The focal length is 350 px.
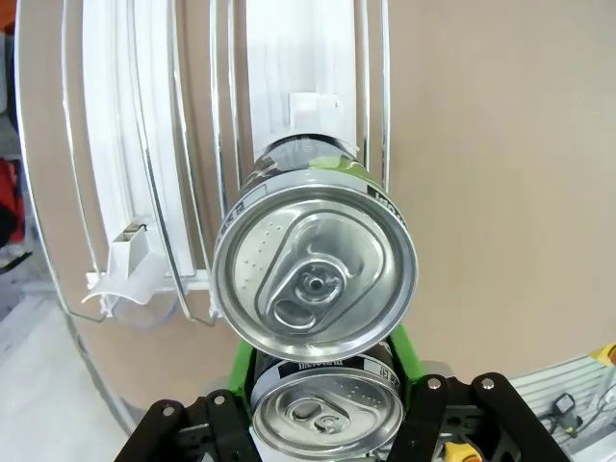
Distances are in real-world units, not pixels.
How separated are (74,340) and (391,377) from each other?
5.586 ft

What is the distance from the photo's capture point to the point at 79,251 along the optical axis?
237mm

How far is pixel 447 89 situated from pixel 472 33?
4.7 centimetres

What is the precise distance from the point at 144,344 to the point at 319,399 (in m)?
0.23

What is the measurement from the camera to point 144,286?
19.0 cm

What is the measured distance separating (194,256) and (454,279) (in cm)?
20.3

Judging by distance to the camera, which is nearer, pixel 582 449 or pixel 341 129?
pixel 341 129

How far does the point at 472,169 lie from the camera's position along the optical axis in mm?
230

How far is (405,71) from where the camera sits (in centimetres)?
20.0

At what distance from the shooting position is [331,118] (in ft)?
0.66

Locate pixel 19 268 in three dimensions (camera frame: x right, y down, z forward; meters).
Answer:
(-1.390, 0.090, 1.220)

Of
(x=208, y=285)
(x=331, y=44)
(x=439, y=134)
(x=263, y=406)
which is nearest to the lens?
(x=263, y=406)

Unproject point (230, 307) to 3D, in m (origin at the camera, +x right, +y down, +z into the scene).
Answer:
(-0.023, 0.016, 0.093)

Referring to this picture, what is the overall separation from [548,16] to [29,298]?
75.17 inches

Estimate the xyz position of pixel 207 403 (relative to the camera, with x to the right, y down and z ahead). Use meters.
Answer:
(-0.034, 0.050, 0.101)

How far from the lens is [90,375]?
54.84 inches

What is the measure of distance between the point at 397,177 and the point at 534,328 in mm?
222

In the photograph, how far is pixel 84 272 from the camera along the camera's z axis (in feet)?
0.80

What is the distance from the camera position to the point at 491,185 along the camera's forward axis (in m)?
0.23

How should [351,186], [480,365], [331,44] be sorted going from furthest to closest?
[480,365] > [331,44] > [351,186]

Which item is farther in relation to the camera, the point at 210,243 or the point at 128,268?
the point at 210,243

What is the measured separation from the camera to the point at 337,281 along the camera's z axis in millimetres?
90

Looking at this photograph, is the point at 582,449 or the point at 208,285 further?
the point at 582,449
